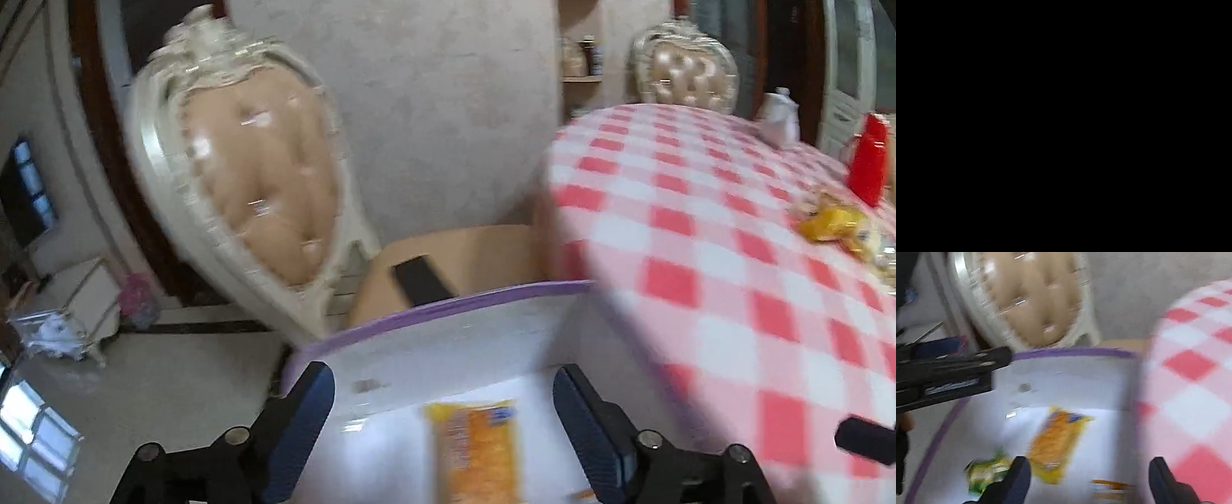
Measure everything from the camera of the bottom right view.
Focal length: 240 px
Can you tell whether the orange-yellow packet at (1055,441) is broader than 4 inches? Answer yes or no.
No
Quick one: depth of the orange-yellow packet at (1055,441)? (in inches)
13.4
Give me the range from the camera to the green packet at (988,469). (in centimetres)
31.8
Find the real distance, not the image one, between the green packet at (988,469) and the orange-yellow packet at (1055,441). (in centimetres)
10.7
